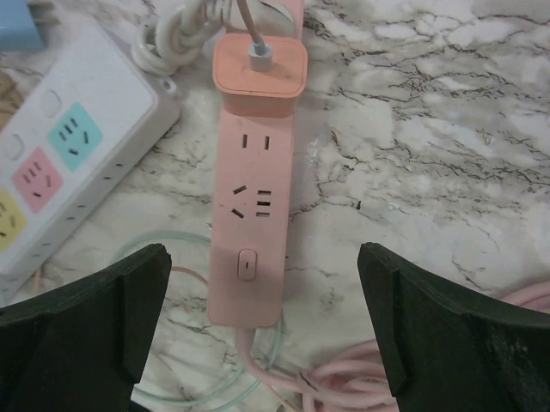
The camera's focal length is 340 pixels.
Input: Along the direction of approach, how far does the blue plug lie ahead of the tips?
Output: around 6.4 inches
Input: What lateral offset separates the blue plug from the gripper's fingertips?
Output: 6.8 inches left
